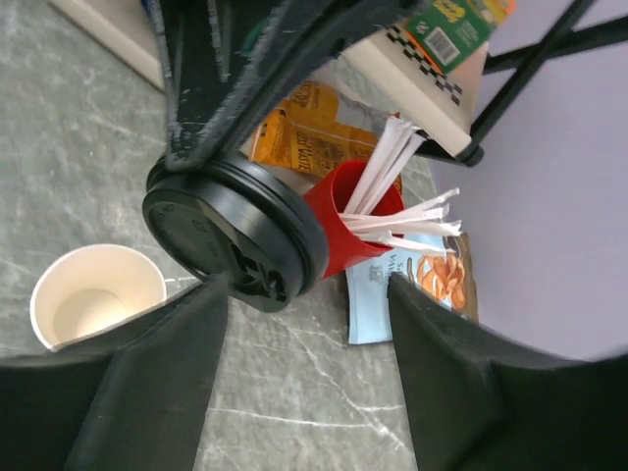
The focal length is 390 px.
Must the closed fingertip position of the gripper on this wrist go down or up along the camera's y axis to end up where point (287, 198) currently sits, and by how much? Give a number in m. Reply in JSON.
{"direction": "up", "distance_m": 0.032}

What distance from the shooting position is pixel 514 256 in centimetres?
64.7

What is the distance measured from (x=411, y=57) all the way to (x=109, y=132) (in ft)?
1.149

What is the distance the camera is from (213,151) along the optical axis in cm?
14.6

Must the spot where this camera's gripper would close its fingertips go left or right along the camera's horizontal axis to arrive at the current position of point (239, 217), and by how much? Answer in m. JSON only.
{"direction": "left", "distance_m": 0.025}

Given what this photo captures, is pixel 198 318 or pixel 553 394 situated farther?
pixel 198 318

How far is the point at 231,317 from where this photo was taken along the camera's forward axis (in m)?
0.449

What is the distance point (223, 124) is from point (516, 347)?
117 millimetres

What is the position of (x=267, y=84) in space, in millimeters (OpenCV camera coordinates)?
(-21, -57, 147)

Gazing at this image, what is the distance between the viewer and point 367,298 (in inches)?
21.59

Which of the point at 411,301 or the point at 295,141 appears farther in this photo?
the point at 295,141

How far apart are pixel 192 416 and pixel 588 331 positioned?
0.631 meters

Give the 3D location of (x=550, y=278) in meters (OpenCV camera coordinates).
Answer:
(0.360, 0.070, 0.600)

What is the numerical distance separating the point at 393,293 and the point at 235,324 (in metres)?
0.358

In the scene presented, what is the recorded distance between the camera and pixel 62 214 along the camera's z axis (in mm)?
387

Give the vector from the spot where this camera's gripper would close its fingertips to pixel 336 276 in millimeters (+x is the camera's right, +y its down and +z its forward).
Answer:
(26, 43, 405)

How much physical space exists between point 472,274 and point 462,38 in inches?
16.55

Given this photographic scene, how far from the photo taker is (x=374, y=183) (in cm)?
44.9

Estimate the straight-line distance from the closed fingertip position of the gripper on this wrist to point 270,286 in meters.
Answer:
0.023

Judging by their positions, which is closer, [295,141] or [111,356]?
[111,356]

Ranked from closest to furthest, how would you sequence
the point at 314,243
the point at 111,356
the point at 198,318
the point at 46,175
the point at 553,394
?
the point at 553,394 → the point at 111,356 → the point at 198,318 → the point at 314,243 → the point at 46,175

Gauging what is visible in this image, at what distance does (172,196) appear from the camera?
0.495ft

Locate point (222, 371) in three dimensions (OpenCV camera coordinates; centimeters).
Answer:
(-10.9, 15.2, 42.3)

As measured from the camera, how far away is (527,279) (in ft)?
2.069

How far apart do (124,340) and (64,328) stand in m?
0.344

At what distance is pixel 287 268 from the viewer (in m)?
0.155

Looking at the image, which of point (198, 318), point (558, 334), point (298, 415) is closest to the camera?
point (198, 318)
